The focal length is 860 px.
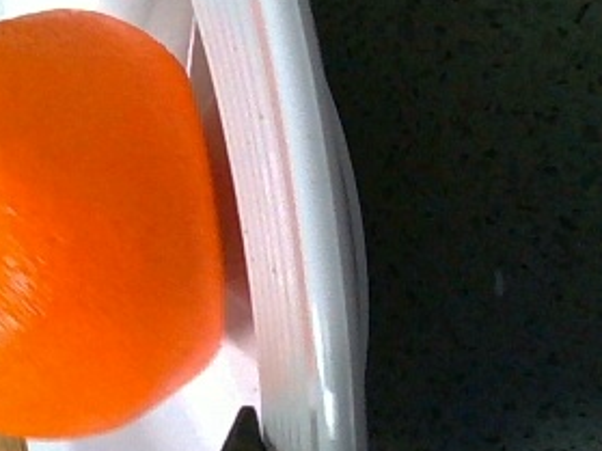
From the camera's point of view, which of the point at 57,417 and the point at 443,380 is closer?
the point at 57,417

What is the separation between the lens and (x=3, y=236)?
11.2 centimetres

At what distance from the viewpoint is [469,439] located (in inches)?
6.34

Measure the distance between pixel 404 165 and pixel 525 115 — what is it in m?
0.025

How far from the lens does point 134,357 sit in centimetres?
12.2

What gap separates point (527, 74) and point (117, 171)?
0.064 m

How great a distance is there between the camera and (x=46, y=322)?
11.5cm

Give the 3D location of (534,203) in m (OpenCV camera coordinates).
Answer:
(0.036, -0.003, 0.141)

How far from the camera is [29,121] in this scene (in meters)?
0.116

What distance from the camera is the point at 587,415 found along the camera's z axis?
0.143 m

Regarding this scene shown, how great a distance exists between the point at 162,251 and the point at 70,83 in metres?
0.028

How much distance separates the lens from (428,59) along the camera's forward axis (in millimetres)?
148

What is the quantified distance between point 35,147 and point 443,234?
0.073m

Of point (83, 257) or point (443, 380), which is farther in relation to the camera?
point (443, 380)

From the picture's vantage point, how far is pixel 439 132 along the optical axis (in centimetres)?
15.0

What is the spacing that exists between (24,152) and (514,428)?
0.314 ft

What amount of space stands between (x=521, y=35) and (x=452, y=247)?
3.8cm

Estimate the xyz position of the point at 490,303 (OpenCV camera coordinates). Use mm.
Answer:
(32, 13, 151)

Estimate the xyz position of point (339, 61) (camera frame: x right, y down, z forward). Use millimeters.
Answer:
(7, -30, 161)

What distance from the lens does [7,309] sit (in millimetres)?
114

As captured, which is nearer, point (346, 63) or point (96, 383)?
point (96, 383)
